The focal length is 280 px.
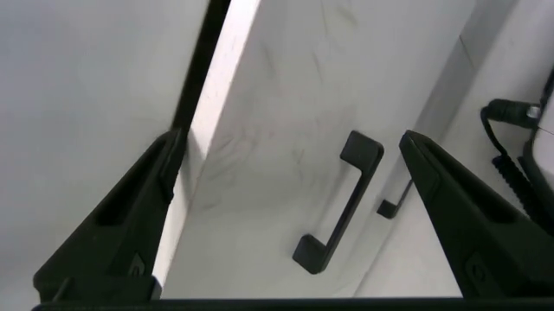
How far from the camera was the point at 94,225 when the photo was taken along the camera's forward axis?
76 millimetres

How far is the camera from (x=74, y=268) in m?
0.07
